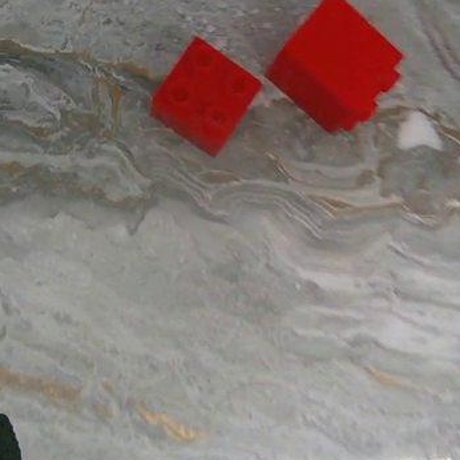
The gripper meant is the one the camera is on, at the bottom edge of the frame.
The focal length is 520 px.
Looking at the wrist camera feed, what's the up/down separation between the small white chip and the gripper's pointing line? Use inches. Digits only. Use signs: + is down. -0.8
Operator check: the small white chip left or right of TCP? right
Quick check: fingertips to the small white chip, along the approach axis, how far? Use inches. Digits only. 6.7
